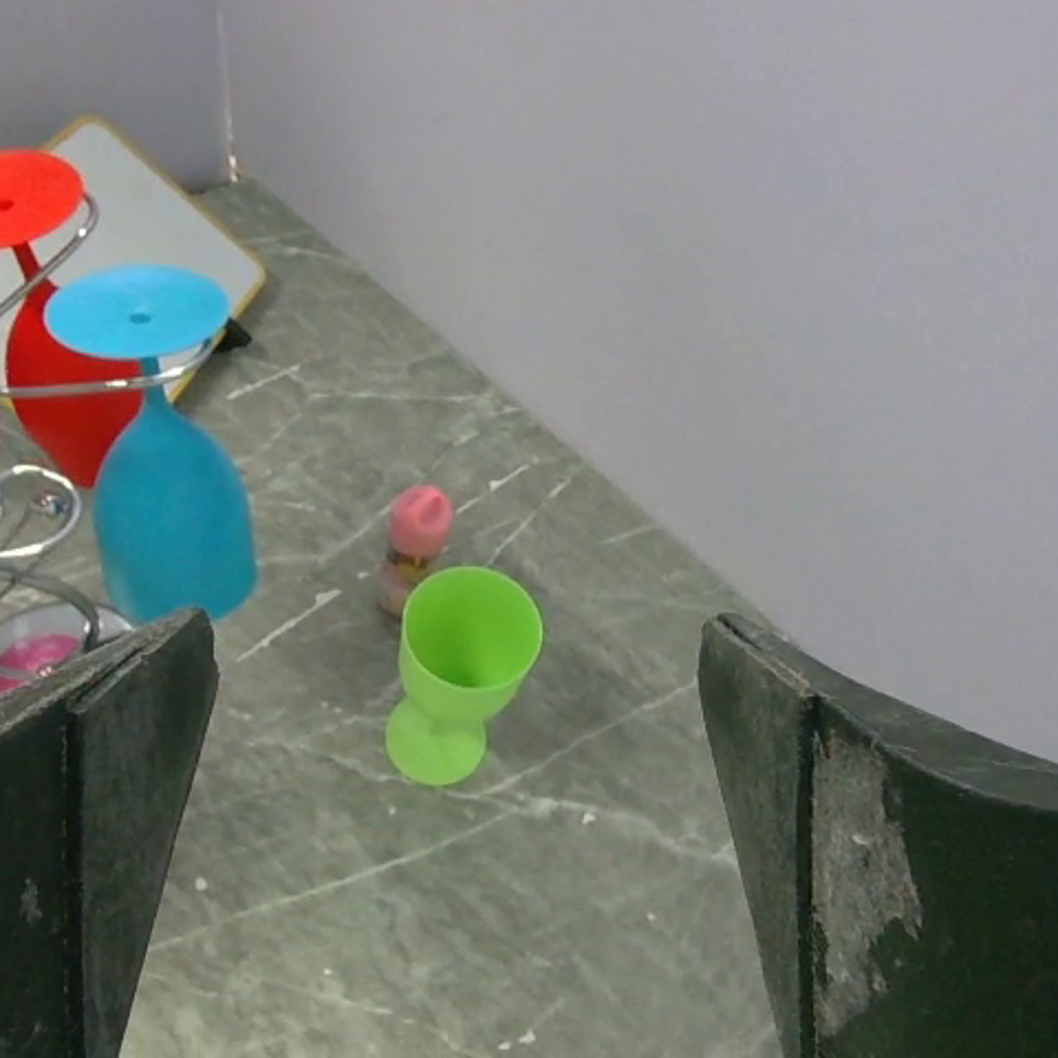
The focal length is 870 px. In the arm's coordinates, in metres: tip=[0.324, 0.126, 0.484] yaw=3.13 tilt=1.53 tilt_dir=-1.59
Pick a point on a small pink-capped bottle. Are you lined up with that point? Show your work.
Small pink-capped bottle: at (422, 512)
Where the gripper would land if lowered vertically: (346, 1011)
Offset right in the picture ≈ 0.016 m
Offset up in the picture ≈ 0.287 m
Picture right, in the arm's axes = (cos(yaw), sin(yaw)) = (cos(3.13), sin(3.13)) = (-1.000, 0.012)
Picture up, in the arm's axes = (-sin(yaw), cos(yaw)) = (-0.012, -1.000)
Move = offset right * picture right + offset up * picture up = 0.016 * (-1.000, 0.012) + 0.287 * (-0.012, -1.000) = (-0.019, -0.287) m
Target = tip + move = (0.324, 0.126) + (-0.019, -0.287) = (0.305, -0.161) m
Distance to move = sqrt((-0.019)^2 + (-0.287)^2) = 0.288 m
Lined up (within 0.02 m)? 0.288 >= 0.02, so no
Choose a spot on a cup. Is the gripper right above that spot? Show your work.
Cup: at (470, 629)
Where the gripper would land if lowered vertically: (346, 1011)
Offset right in the picture ≈ 0.053 m
Offset up in the picture ≈ 0.206 m
Picture right, in the arm's axes = (cos(yaw), sin(yaw)) = (cos(3.13), sin(3.13)) = (-1.000, 0.012)
Picture up, in the arm's axes = (-sin(yaw), cos(yaw)) = (-0.012, -1.000)
Move = offset right * picture right + offset up * picture up = 0.053 * (-1.000, 0.012) + 0.206 * (-0.012, -1.000) = (-0.055, -0.205) m
Target = tip + move = (0.324, 0.126) + (-0.055, -0.205) = (0.269, -0.079) m
Distance to move = sqrt((-0.055)^2 + (-0.205)^2) = 0.212 m
Lined up (within 0.02 m)? 0.212 >= 0.02, so no
